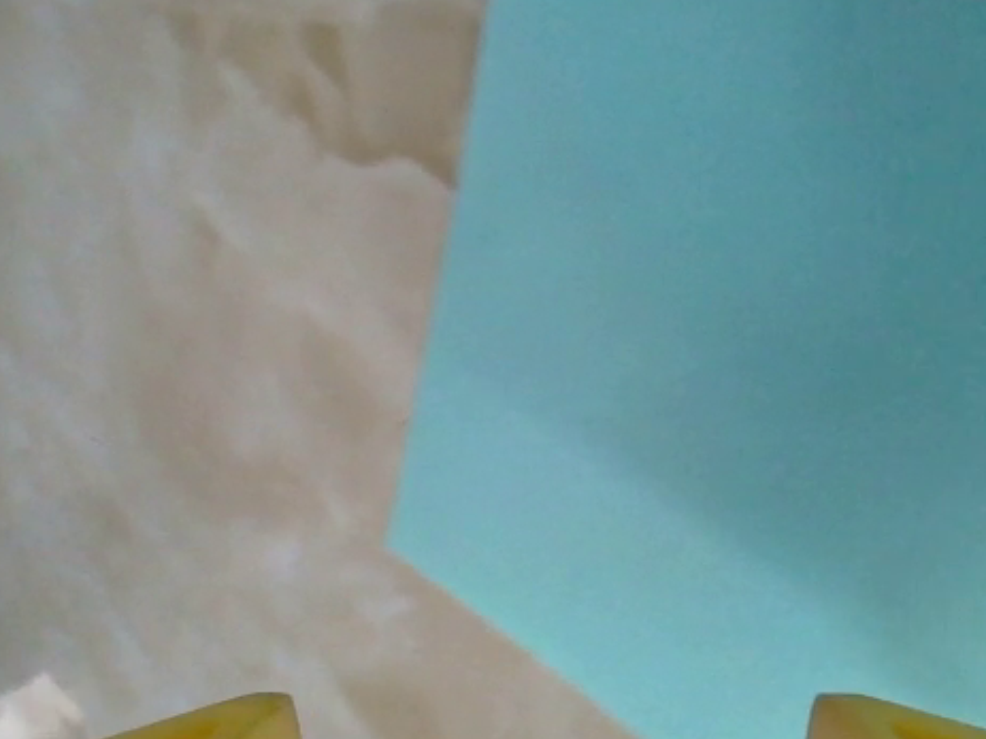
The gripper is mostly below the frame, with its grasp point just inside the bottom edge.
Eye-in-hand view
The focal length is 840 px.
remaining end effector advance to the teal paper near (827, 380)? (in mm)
around 26 mm
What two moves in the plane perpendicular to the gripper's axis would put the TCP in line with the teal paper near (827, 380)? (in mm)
34 mm right, 32 mm up
